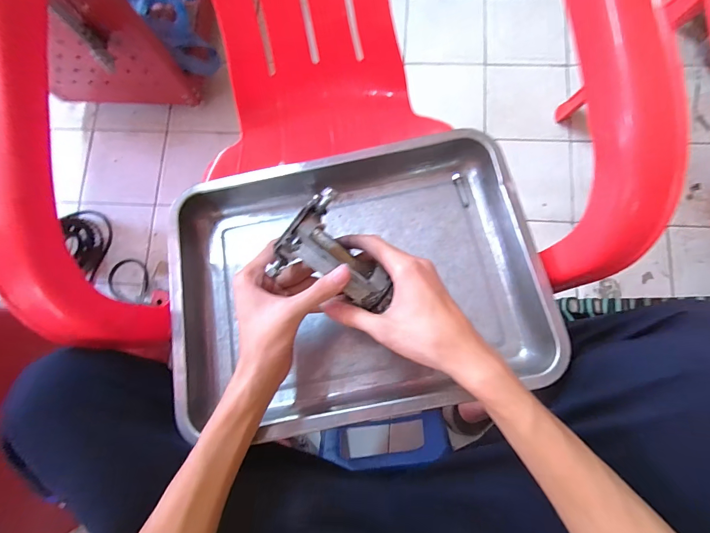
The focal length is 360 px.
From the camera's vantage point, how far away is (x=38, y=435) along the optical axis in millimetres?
309

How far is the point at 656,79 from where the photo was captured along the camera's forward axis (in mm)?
253

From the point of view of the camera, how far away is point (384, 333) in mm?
283

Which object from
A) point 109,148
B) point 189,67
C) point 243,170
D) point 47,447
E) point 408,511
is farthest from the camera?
point 109,148

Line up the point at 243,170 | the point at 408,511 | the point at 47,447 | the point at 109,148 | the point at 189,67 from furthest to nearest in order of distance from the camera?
the point at 109,148
the point at 189,67
the point at 243,170
the point at 408,511
the point at 47,447

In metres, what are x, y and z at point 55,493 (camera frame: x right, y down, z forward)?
(-0.286, 0.217, 0.340)

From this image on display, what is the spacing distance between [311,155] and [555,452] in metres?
0.440

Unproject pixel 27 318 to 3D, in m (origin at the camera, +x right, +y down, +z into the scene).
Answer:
(-0.262, 0.042, 0.285)

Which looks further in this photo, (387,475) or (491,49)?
(491,49)

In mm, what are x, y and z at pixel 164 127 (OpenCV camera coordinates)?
(-496, -363, 930)

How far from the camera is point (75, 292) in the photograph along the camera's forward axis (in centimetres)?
30.3

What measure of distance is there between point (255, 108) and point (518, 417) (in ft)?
1.505

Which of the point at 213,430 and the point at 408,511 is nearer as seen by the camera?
the point at 213,430

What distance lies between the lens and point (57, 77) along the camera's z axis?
79.4 centimetres

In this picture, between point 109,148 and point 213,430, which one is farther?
point 109,148

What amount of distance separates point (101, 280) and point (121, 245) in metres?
0.100

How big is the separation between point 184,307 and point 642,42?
46.4 cm

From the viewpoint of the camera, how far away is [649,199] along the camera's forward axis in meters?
0.268

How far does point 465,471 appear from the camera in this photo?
0.385 metres

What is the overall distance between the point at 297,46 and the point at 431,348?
38.5 cm

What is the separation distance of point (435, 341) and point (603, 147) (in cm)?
20.1

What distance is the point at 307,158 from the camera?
51.1 cm

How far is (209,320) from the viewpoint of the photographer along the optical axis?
0.413 metres
